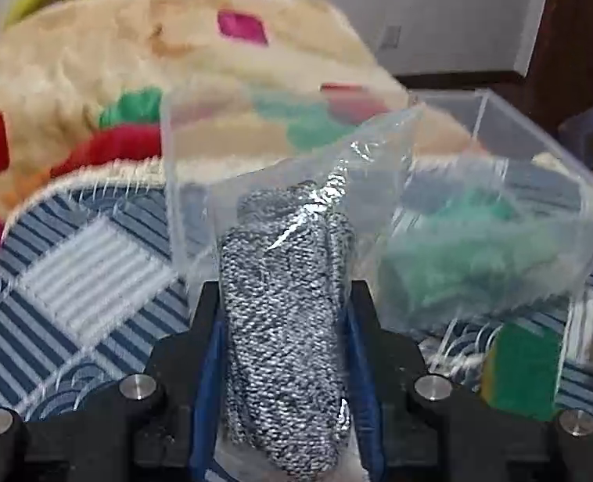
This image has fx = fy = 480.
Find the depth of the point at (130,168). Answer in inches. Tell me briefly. The point at (130,168) lies at roughly 13.8 in from the camera.
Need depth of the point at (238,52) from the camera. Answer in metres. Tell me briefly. The distance between the lens and the point at (238,52) is 0.664 m.
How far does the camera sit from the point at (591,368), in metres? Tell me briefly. Looking through the camera, the point at (591,368) is about 0.240 m away.
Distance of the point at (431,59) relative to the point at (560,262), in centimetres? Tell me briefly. distance from the point at (560,262) to the point at (431,59) is roughly 193.5 cm
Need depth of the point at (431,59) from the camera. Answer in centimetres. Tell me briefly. From the lens, the point at (431,59) is about 195.9 cm away.
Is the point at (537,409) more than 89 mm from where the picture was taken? Yep.
